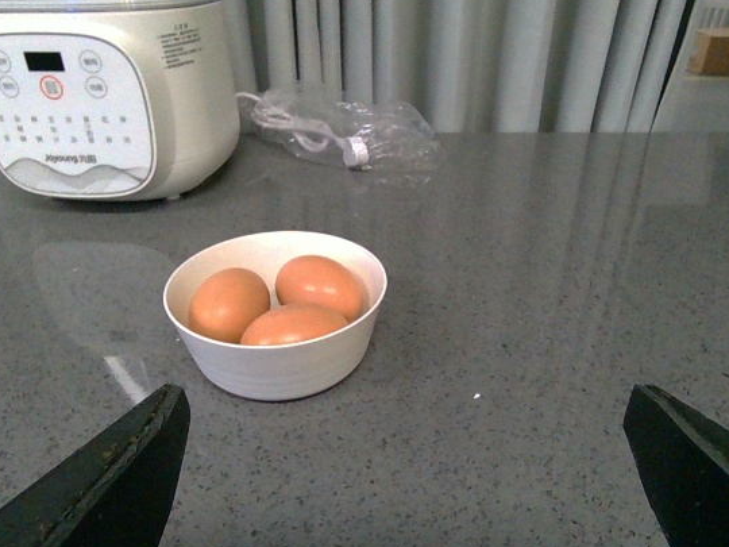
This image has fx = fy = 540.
Point (555, 251) and point (235, 542): which of them is farther from the lens?
Options: point (235, 542) | point (555, 251)
Answer: point (555, 251)
What distance is there between point (39, 166) and point (555, 251)?
Options: 89.5 cm | 42.0 cm
Answer: 42.0 cm
Is point (39, 166) farther from the camera than point (578, 335), or is it the other way around?
Options: point (578, 335) | point (39, 166)
Answer: point (39, 166)
